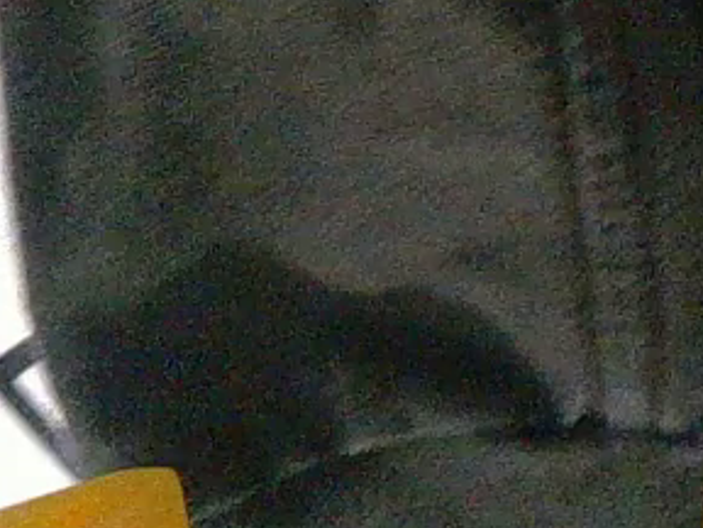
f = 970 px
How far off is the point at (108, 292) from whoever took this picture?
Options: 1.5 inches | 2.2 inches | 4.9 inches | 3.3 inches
4.9 inches
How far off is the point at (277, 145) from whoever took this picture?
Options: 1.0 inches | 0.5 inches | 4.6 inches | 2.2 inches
4.6 inches
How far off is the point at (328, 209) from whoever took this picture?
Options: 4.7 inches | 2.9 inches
4.7 inches
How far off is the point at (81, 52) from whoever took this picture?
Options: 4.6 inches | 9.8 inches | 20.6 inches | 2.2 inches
4.6 inches
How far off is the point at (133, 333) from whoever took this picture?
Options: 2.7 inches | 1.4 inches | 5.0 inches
5.0 inches
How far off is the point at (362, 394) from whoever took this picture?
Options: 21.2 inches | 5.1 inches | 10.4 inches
5.1 inches
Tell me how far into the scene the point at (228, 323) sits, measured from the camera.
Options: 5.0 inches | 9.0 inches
5.0 inches
